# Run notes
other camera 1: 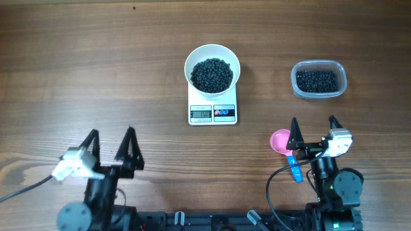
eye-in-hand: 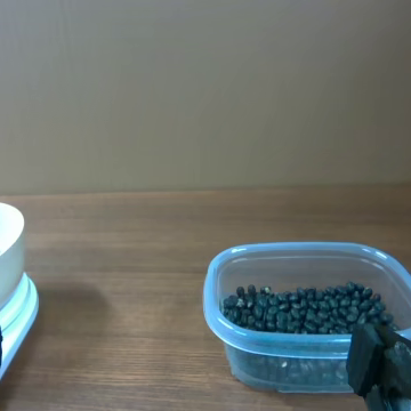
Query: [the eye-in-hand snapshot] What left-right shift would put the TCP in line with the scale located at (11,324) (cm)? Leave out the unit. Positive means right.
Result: -15.6
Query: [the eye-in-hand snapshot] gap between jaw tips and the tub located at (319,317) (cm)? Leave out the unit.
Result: 25.9
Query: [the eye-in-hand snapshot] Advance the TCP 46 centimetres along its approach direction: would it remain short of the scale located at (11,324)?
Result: no
